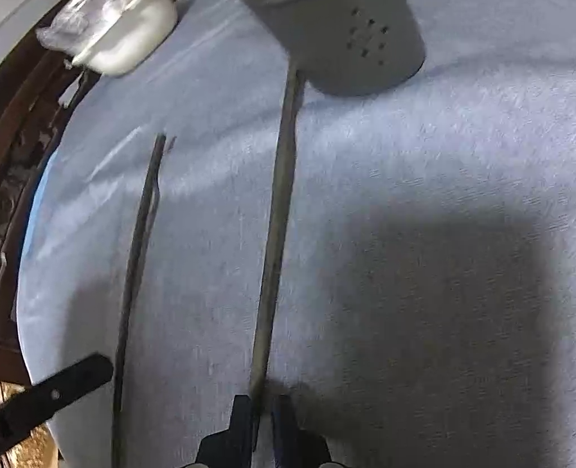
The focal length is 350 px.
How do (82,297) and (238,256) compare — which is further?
(82,297)

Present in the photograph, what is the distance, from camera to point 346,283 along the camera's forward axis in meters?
0.130

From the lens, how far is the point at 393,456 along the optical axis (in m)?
0.092

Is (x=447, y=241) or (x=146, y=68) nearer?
(x=447, y=241)

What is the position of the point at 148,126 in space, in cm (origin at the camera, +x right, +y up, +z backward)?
(-12.3, 10.5, -29.2)

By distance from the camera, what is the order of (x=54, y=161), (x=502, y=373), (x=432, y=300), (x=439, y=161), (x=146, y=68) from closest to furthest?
1. (x=502, y=373)
2. (x=432, y=300)
3. (x=439, y=161)
4. (x=146, y=68)
5. (x=54, y=161)

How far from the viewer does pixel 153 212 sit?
0.222 m

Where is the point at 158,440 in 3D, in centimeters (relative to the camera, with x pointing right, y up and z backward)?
(-6.4, -10.0, -14.0)

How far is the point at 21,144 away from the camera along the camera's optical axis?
1.508 ft

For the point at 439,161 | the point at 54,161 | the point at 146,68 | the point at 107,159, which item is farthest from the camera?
the point at 54,161

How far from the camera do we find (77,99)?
57.5cm

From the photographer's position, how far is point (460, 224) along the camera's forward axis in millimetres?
117

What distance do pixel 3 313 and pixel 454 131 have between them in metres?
0.583

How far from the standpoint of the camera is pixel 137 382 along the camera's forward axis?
0.164 metres

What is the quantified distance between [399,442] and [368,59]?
160mm

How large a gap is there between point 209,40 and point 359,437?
37.1 centimetres

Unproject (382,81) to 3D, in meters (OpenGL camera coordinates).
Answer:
(0.047, 0.078, -0.158)

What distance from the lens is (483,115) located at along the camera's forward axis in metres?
0.130

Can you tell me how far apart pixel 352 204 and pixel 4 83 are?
2.154 ft

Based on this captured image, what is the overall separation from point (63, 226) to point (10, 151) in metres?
0.295

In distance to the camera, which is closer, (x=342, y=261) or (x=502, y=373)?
(x=502, y=373)

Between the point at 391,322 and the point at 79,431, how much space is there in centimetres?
21.3

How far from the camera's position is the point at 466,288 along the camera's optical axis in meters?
0.107
